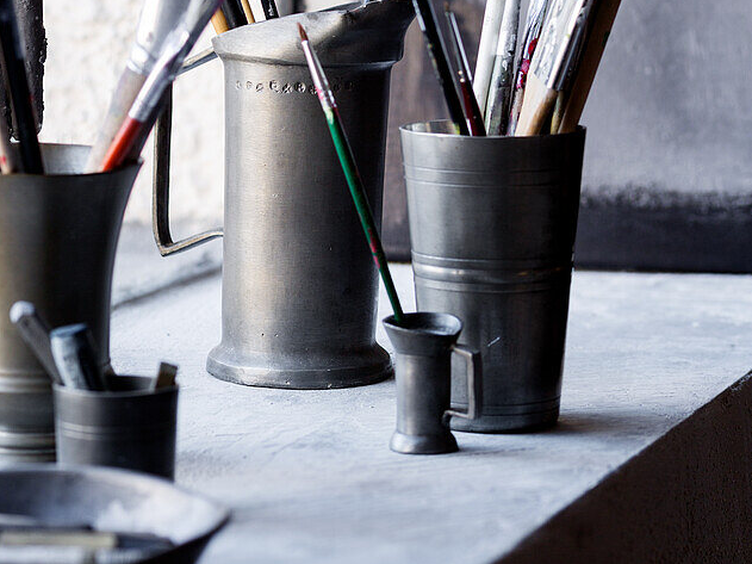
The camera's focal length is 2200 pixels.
Edge to edge, the pewter measuring jug at column 299, row 196 spans 0.091 m.
In terms of distance to the camera, between the pewter measuring jug at column 299, row 196 and the small pewter cup at column 32, row 266 the larger belongs to the pewter measuring jug.
The segment joining the small pewter cup at column 32, row 266 and the pewter measuring jug at column 299, row 196 has a length of 0.154 m.
Physically, the pewter measuring jug at column 299, row 196 is about 0.149 m in length.
